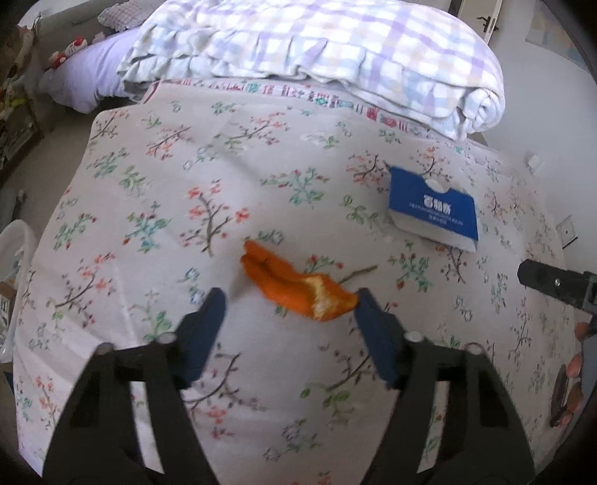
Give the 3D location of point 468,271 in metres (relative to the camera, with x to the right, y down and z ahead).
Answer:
(0.156, 0.032, 0.154)

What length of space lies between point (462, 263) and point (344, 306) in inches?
5.20

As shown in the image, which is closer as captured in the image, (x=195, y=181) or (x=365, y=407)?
(x=365, y=407)

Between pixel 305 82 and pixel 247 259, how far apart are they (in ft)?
0.827

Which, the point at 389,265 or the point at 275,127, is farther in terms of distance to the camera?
the point at 275,127

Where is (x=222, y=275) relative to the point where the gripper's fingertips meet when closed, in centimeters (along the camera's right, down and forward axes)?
(-4.1, -1.0, 0.5)

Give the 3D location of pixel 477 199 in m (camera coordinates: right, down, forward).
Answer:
(0.229, -0.044, 0.208)

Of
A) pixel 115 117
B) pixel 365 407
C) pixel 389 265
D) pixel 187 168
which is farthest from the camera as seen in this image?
pixel 115 117

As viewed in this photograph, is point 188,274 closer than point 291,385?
No

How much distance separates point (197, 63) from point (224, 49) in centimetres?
7.4

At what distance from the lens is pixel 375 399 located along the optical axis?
104 mm

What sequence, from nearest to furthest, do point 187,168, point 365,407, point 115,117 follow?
point 365,407, point 187,168, point 115,117

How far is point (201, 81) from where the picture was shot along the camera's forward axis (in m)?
0.251

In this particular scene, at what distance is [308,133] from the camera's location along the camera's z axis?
217 millimetres

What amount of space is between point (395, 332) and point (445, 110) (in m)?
0.280

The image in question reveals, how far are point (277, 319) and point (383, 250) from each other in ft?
0.299

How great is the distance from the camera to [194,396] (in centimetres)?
9.5

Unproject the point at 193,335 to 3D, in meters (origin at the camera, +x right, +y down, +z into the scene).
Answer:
(-0.036, 0.037, 0.074)

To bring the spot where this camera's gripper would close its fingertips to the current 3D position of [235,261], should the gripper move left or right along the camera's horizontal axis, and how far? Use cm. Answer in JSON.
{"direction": "left", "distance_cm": 3.4}

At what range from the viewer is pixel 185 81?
0.249m

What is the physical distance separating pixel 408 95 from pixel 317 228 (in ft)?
0.696

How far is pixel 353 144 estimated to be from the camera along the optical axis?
21.8 centimetres

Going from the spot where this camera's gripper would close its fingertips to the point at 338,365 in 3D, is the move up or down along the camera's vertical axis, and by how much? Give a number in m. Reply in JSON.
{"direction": "down", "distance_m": 0.040}

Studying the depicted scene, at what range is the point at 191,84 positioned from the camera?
0.247 meters

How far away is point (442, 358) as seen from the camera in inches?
2.41

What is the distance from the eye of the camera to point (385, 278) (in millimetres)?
147

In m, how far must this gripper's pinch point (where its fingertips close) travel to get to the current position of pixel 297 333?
0.023
